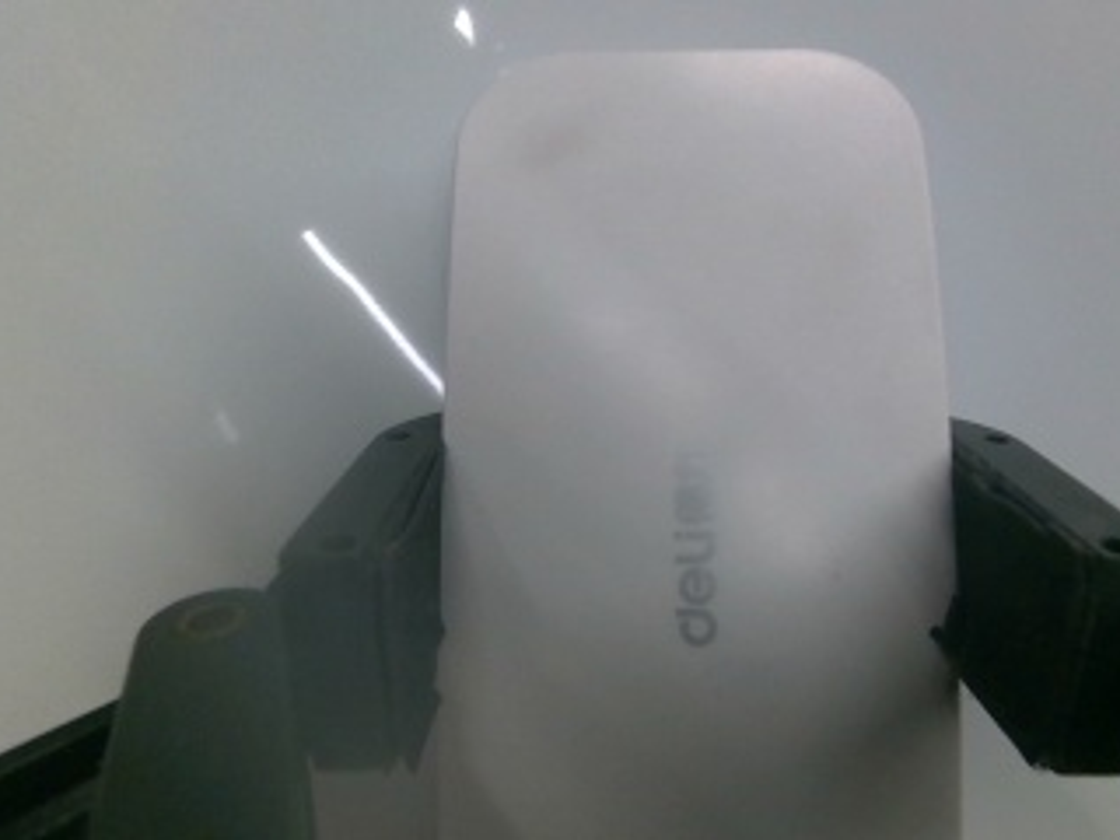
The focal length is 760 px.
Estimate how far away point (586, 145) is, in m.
0.094
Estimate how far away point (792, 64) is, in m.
0.096
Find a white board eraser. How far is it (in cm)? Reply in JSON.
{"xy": [698, 687], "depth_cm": 8.5}
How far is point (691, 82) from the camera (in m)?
0.096
